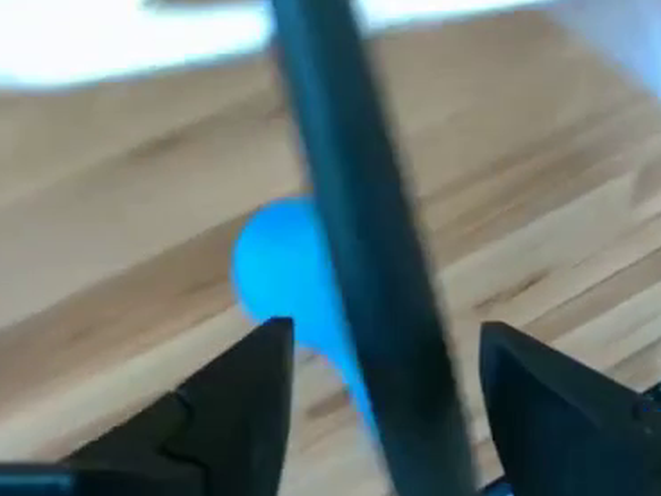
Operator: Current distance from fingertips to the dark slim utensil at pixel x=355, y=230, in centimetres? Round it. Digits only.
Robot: 3
